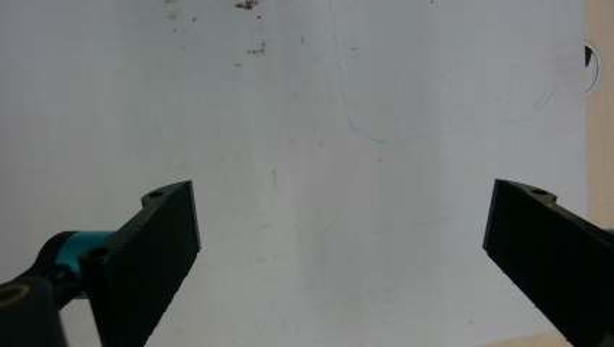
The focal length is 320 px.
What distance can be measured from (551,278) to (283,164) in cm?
18.9

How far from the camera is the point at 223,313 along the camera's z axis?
255 millimetres

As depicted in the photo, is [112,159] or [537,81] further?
[537,81]

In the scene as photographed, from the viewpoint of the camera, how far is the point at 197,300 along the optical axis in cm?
25.1

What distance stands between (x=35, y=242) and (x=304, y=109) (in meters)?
0.227

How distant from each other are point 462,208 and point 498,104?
90 mm

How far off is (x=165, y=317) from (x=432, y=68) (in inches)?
11.43

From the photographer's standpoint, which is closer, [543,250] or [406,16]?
[543,250]

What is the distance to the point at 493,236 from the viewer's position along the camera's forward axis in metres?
0.097

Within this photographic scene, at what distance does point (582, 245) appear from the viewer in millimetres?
67

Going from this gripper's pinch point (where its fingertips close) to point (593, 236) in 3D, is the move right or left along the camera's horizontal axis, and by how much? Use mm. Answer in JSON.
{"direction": "right", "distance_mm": 50}

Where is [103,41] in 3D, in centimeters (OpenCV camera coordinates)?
(-14.5, -9.5, 22.3)

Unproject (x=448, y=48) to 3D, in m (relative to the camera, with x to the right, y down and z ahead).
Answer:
(0.112, -0.099, 0.247)

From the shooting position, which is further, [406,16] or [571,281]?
[406,16]

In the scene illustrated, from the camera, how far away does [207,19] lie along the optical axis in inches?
8.97

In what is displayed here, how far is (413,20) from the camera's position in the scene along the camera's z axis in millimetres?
242

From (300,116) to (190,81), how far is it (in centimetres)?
8.5

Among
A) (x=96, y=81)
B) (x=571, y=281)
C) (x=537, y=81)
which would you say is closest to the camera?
(x=571, y=281)

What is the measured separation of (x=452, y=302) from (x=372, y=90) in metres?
0.195

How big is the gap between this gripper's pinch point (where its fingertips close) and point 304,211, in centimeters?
14.1

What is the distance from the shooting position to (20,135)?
0.740 feet

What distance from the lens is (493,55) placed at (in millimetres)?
251

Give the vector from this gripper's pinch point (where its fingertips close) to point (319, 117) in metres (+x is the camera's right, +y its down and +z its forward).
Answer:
(0.001, -0.049, 0.131)

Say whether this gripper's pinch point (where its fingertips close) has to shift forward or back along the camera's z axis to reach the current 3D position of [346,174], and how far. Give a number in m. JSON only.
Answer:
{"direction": "forward", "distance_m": 0.139}

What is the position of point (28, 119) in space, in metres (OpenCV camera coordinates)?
(-0.200, -0.039, 0.225)

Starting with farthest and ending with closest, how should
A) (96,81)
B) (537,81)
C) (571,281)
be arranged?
1. (537,81)
2. (96,81)
3. (571,281)

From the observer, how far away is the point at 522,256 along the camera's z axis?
8.5cm
